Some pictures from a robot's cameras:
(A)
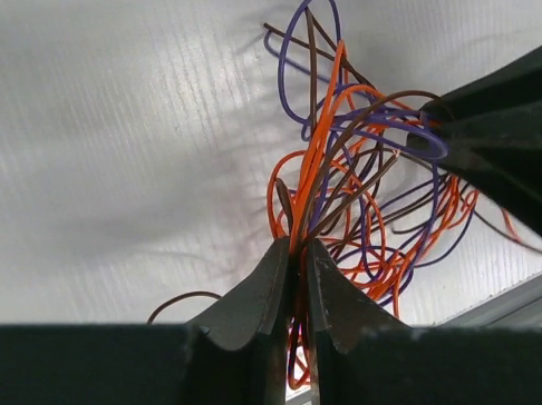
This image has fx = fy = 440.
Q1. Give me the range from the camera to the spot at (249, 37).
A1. 18.6 cm

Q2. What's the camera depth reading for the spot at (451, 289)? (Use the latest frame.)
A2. 25.5 cm

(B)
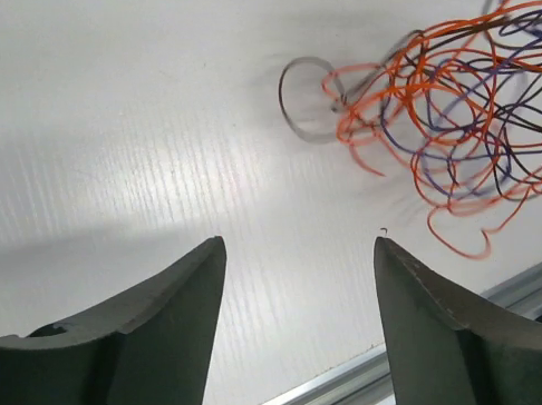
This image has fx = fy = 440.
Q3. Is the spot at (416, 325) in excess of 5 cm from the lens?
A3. yep

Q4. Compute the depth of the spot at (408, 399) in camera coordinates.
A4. 10.0 cm

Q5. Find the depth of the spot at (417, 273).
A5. 10.4 cm

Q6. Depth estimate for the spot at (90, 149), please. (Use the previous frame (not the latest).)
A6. 17.7 cm

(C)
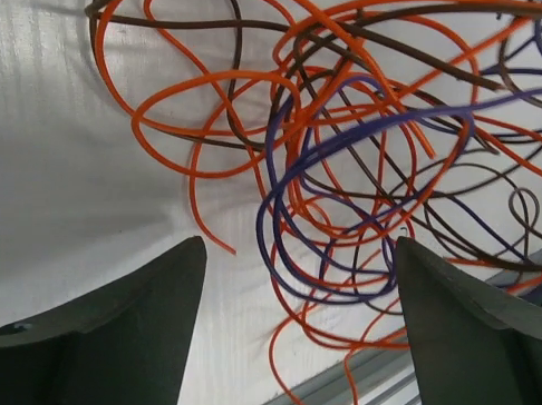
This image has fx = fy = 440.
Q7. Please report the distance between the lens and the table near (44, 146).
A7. 12.2 cm

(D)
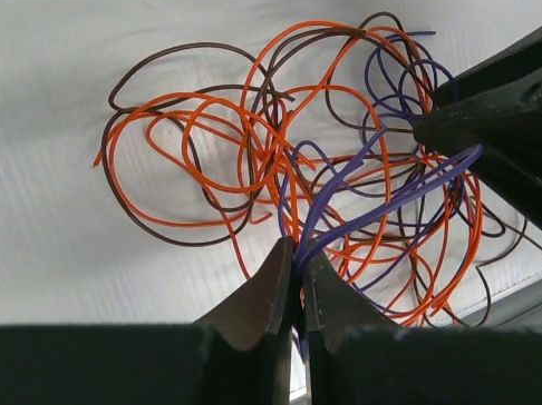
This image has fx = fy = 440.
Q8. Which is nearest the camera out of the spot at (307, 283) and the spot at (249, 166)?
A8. the spot at (307, 283)

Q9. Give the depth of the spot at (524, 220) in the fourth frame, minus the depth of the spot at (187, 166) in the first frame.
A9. 8.0 cm

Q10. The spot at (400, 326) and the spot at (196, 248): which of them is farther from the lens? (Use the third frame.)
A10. the spot at (400, 326)

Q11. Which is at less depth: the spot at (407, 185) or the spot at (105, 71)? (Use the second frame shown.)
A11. the spot at (105, 71)

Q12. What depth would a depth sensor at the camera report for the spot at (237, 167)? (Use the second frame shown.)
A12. 26.7 cm

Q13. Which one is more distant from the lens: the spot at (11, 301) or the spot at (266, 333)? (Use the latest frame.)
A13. the spot at (11, 301)

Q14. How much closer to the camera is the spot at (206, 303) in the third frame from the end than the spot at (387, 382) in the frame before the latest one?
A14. 17.0 cm

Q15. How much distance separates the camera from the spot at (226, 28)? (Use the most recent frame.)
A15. 20.2 cm

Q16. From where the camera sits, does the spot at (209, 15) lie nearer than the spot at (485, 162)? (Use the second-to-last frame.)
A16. yep

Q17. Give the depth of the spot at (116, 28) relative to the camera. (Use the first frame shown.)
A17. 17.0 cm

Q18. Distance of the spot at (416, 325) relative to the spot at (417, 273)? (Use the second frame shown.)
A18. 1.5 cm

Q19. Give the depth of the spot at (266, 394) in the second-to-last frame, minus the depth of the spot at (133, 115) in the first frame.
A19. 3.7 cm

